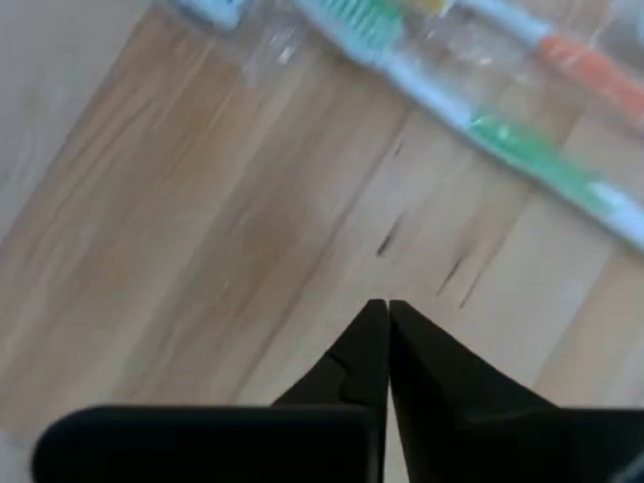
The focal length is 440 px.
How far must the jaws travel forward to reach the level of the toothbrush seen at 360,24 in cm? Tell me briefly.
About 4.4 centimetres.

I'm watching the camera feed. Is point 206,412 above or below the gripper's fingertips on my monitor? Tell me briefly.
Point 206,412 appears below the gripper's fingertips in the shot.

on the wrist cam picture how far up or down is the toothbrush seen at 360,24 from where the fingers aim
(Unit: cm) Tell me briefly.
7.1 centimetres up in the wrist view.

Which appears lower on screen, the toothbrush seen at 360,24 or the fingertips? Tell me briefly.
In the picture, the fingertips appear lower than the toothbrush seen at 360,24.

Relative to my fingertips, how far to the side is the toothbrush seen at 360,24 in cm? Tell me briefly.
Looks like 0.7 centimetres left.

